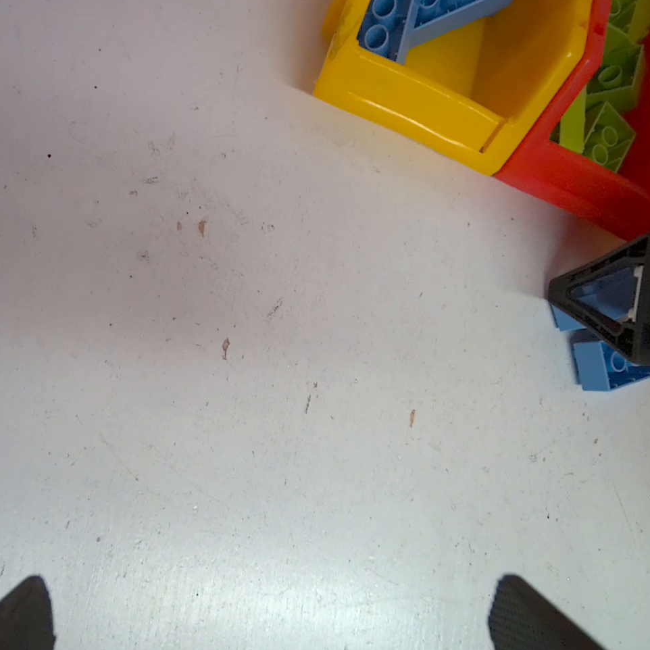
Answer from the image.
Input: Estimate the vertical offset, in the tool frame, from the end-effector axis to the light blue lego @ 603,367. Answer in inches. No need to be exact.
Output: 2 in down
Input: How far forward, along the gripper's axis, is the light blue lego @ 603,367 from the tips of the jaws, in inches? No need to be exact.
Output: approx. 8 in
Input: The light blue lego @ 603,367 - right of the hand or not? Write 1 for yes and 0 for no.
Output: 1
